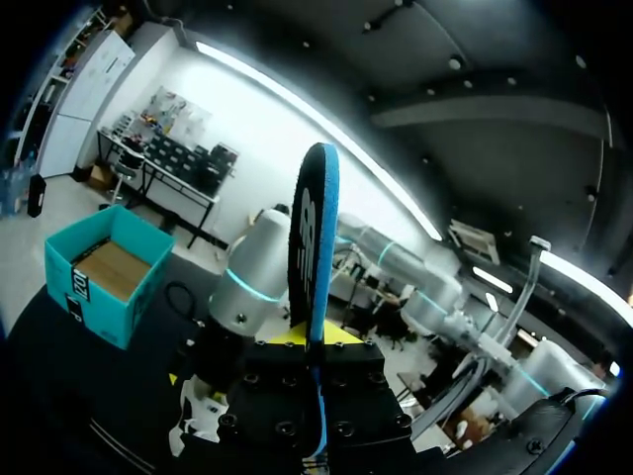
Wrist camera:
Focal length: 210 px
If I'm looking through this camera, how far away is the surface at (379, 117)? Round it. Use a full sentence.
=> The surface at (379, 117) is at a depth of 8 feet.
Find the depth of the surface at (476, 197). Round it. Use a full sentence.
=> The range from the camera to the surface at (476, 197) is 9 feet.
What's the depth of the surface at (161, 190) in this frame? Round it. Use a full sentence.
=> The distance from the camera to the surface at (161, 190) is 8 feet.
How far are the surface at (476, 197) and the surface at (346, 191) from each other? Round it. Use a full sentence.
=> distance from the surface at (476, 197) to the surface at (346, 191) is roughly 8 feet
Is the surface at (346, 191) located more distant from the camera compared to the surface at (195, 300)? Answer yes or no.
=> yes
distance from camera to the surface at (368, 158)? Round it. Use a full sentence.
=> The range from the camera to the surface at (368, 158) is 10 feet.
